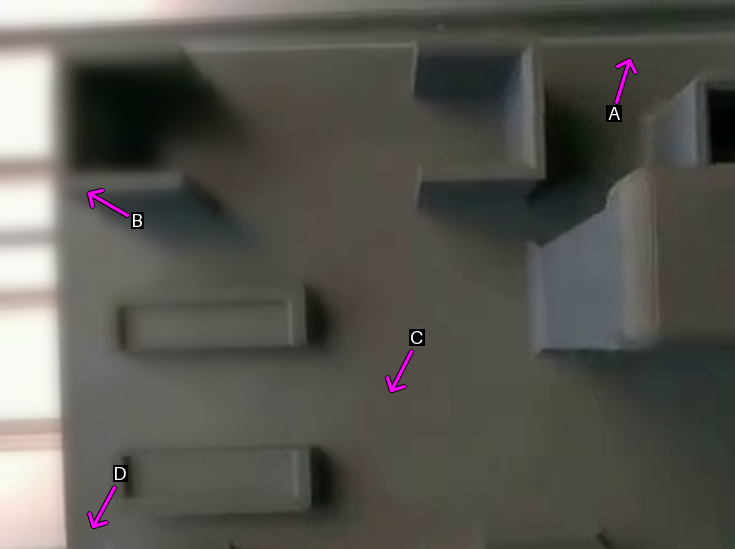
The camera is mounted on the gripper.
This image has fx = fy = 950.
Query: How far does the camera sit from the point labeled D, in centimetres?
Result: about 28 centimeters
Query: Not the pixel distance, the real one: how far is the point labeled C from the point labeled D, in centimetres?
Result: about 10 centimeters
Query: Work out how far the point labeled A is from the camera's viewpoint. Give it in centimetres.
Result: about 28 centimeters
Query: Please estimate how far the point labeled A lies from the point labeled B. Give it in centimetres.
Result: about 16 centimeters
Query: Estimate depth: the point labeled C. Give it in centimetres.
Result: about 28 centimeters
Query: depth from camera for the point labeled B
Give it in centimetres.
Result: about 25 centimeters
